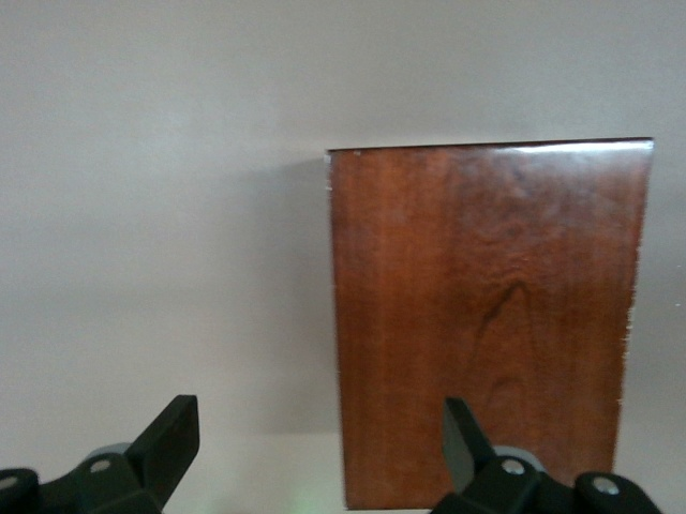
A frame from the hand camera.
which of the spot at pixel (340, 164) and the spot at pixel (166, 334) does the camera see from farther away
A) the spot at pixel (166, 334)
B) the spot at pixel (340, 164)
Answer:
A
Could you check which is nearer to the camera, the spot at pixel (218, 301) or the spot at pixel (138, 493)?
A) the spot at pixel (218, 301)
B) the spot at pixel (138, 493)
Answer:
B
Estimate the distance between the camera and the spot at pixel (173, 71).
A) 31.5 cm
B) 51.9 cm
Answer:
B
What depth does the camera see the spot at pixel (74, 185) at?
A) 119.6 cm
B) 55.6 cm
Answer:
B
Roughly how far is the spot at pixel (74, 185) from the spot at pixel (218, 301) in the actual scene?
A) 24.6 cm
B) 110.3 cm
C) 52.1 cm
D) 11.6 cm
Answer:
A
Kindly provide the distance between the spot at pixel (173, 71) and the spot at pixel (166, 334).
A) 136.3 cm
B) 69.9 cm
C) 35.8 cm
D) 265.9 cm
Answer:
C
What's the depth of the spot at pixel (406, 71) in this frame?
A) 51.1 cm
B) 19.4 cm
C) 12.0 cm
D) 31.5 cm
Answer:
A
